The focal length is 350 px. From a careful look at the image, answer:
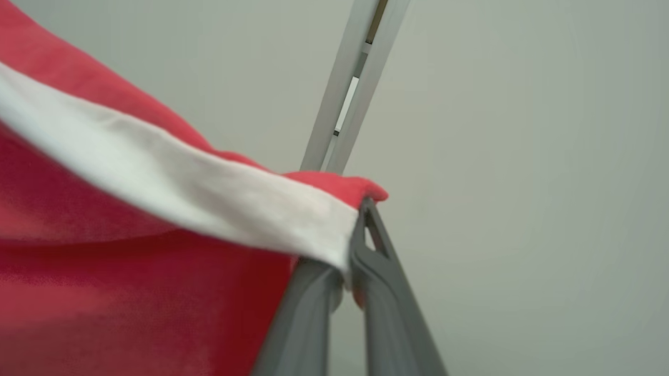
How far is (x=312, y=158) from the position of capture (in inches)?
25.95

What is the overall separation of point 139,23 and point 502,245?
798 millimetres

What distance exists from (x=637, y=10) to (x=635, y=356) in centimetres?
56.9

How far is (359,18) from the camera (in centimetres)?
56.3

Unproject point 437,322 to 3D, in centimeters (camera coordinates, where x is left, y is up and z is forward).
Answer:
(-19.4, -25.5, 66.9)

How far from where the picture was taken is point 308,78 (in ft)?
2.033

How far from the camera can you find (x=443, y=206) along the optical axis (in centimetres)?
61.4

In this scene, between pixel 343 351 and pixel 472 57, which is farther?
pixel 343 351

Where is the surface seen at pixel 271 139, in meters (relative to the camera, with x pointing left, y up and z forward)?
(0.120, 0.093, 0.672)

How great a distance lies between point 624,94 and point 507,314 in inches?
16.07

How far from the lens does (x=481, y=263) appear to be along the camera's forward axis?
0.625 m

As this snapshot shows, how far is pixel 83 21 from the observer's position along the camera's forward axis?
2.293 ft

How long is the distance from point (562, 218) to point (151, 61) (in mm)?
806

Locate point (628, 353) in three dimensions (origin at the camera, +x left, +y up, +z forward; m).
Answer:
(-0.515, -0.290, 0.601)

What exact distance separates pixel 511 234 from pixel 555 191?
0.099m

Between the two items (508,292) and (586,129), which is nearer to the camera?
(586,129)

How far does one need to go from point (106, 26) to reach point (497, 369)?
102.9cm

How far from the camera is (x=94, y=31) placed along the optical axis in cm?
69.8

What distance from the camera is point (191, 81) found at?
2.224 ft

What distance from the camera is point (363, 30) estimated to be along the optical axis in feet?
1.862
